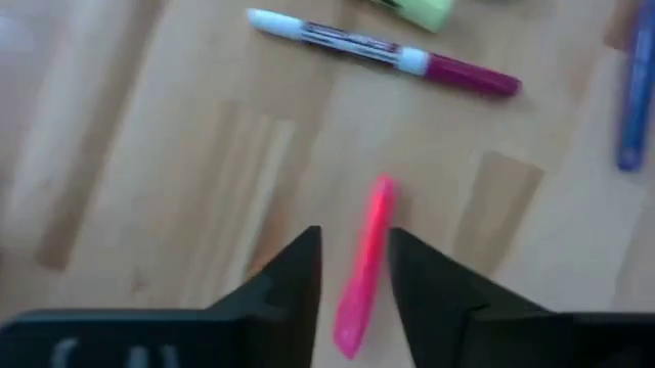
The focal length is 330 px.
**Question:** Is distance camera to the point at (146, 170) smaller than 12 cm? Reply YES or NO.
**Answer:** NO

